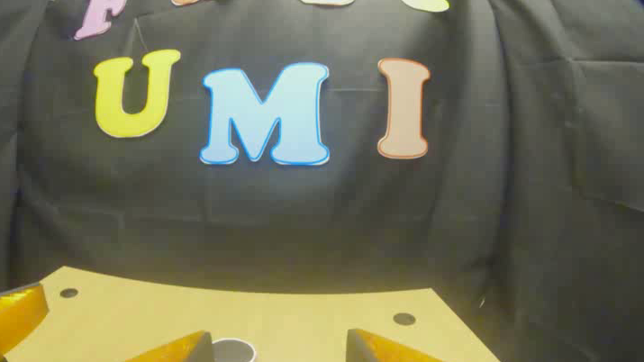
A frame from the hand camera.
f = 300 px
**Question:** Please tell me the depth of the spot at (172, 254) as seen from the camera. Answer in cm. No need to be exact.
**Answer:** 76 centimetres

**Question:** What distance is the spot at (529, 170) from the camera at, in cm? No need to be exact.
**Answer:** 66 centimetres

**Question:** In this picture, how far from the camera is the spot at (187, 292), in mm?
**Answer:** 614 millimetres

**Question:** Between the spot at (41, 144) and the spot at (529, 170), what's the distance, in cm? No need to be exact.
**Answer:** 156 centimetres

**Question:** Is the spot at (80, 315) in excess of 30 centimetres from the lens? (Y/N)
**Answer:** Y

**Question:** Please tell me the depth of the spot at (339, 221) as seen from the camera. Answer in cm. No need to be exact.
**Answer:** 76 centimetres

